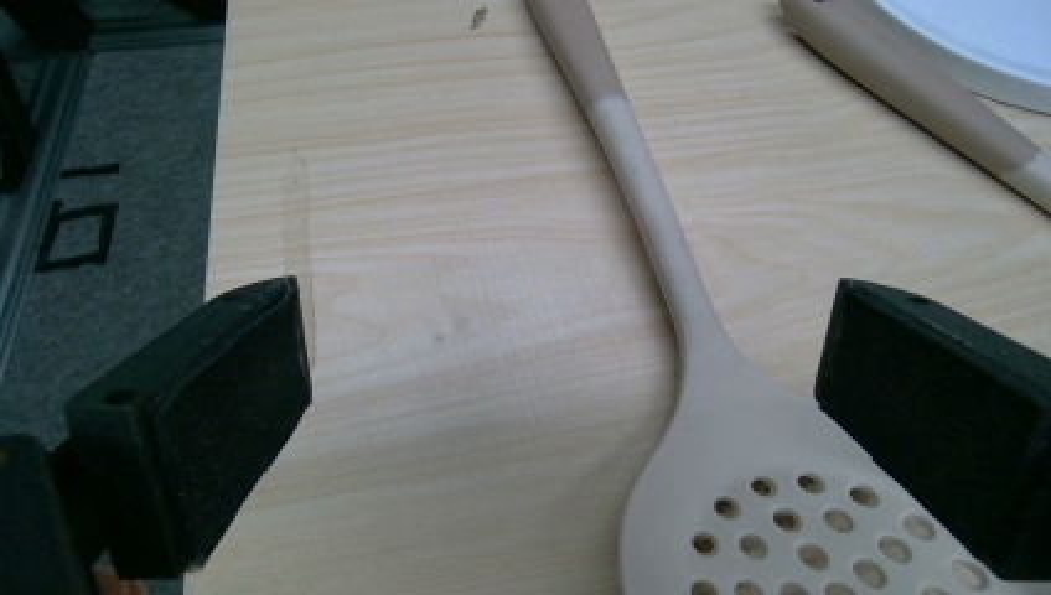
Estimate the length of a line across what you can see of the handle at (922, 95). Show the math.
Actual size ≈ 2.0 cm
Edges: (909, 115), (940, 71)
Apparent size = √((940 − 909)² + (115 − 71)²) = 54 px
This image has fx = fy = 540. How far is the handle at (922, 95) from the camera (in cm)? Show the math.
Depth = focal length × actual size ÷ apparent size = 540 × 2.0 ÷ 54 = 20.0 cm
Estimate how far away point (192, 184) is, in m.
0.906
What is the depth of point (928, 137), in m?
0.218
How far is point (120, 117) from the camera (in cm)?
96.7
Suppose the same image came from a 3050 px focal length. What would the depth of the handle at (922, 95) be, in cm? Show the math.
Depth = focal length × actual size ÷ apparent size = 3050 × 2.0 ÷ 54 = 113.0 cm
